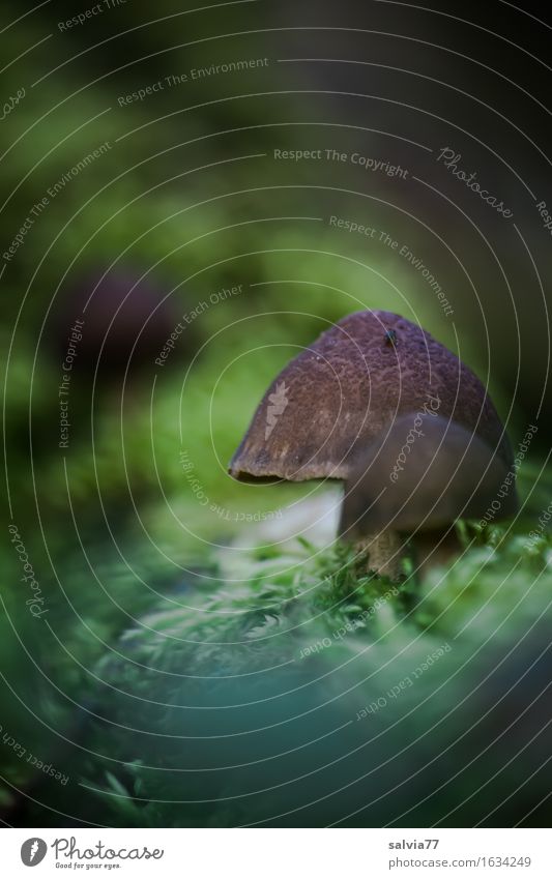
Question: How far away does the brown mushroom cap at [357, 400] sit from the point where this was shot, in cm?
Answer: Looks like 18.9 cm.

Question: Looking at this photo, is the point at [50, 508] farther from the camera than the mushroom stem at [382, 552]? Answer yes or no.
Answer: Yes

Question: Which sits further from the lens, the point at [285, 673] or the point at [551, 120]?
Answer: The more distant is the point at [551, 120].

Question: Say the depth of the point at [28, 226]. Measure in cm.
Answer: It's about 25.0 cm away.

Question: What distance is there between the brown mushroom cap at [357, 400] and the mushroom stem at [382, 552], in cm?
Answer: Looks like 2.4 cm.

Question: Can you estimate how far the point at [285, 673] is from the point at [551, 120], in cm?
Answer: About 13.1 cm apart.

